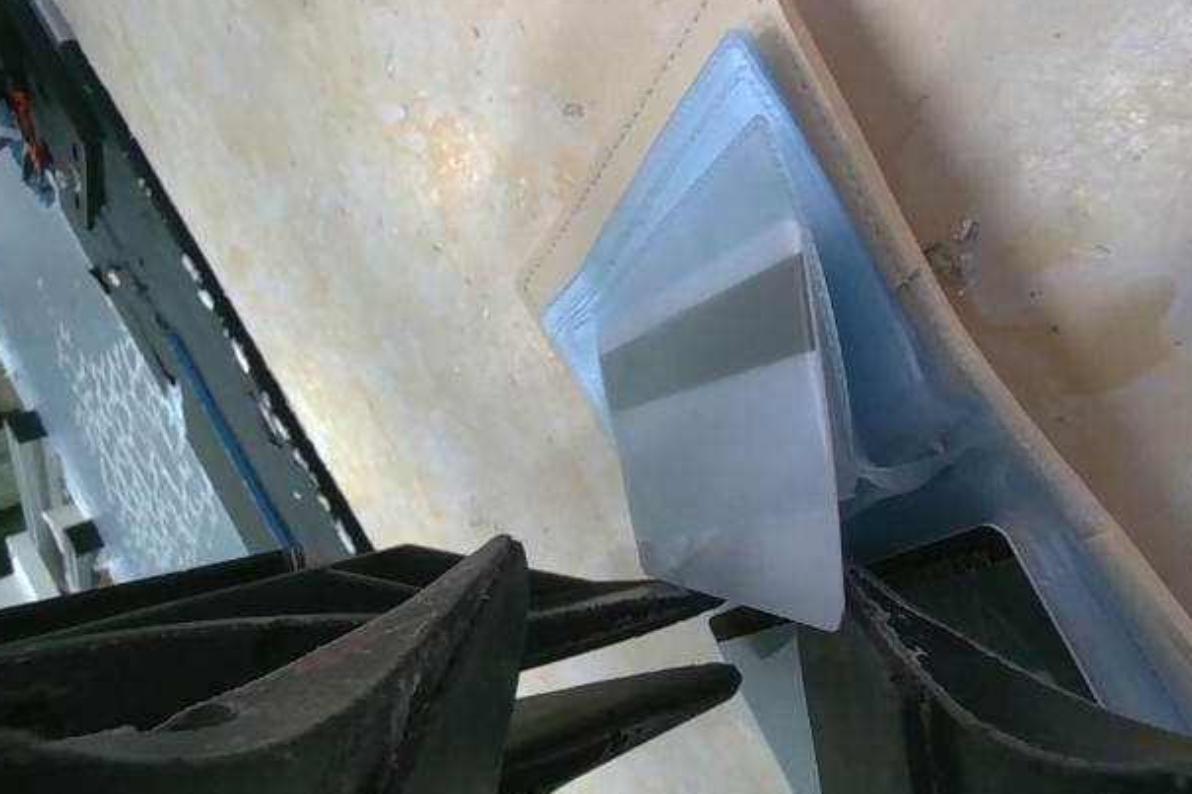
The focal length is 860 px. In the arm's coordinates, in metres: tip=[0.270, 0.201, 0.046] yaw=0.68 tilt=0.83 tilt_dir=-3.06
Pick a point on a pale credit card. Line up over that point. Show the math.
Pale credit card: at (733, 432)
Where the gripper would land: (674, 543)
Gap right in the picture ≈ 0.013 m
Gap up in the picture ≈ 0.026 m
Picture right, in the arm's axes = (cos(yaw), sin(yaw)) = (cos(0.68), sin(0.68)) = (0.778, 0.629)
Picture up, in the arm's axes = (-sin(yaw), cos(yaw)) = (-0.629, 0.778)
Move = gap right × picture right + gap up × picture up = 0.013 × (0.778, 0.629) + 0.026 × (-0.629, 0.778) = (-0.006, 0.028) m
Target = tip + move = (0.270, 0.201) + (-0.006, 0.028) = (0.264, 0.229) m
Distance to move = √((-0.006)² + 0.028²) = 0.029 m
Lined up to begin with (within 0.02 m)? 0.029 ≥ 0.02, so no
